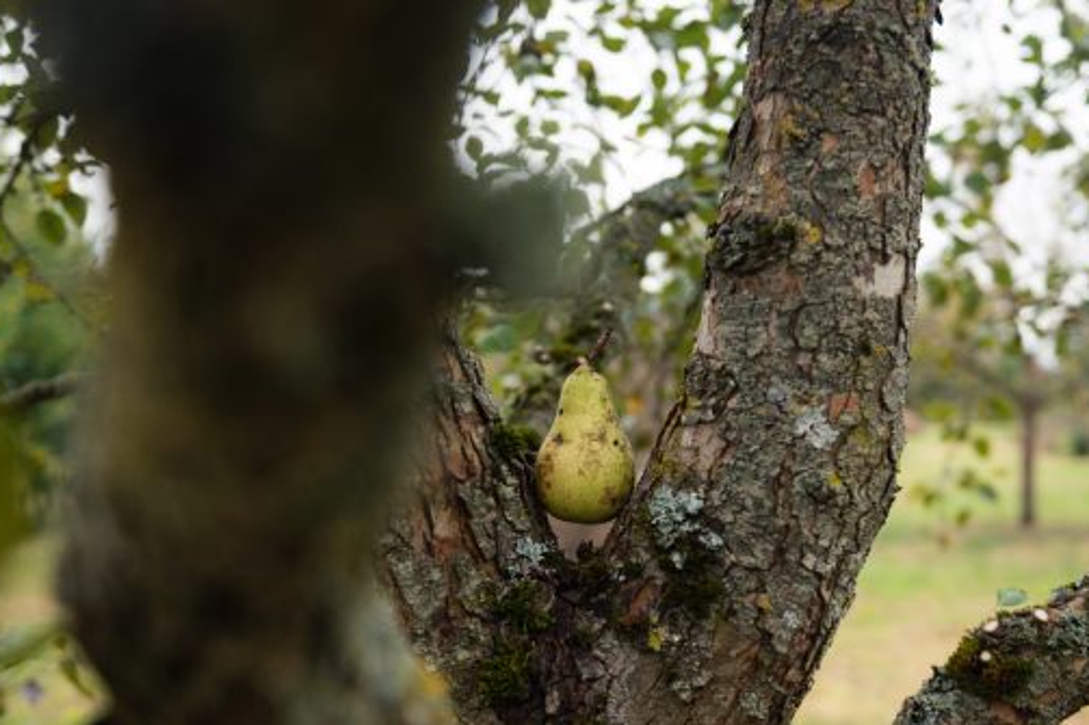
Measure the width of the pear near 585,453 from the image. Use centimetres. 6.3
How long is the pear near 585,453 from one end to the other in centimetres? 10.9
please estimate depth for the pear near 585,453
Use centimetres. 94.5
